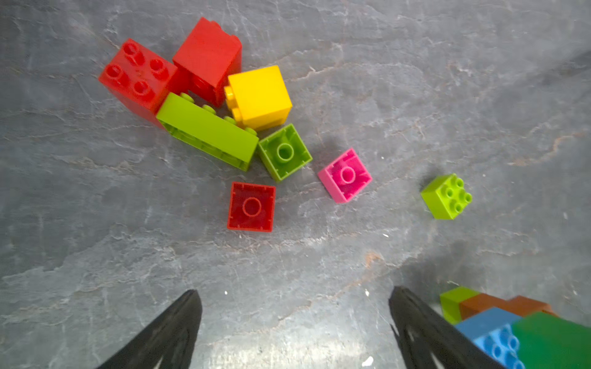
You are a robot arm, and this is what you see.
> Cutting the photo along a vertical line between the blue brick at (487, 328) and the green brick at (194, 124), which half, left or right, would the green brick at (194, 124) end up in?
left
> If you were moving the blue brick at (487, 328) instead, would you move it left or right, as the camera sees it, to put it dead centre?
left
> Taking image rows numbered from the bottom, is the row of the blue brick at (487, 328) minus the row of the red square lego brick at (253, 197) negative or positive?
negative
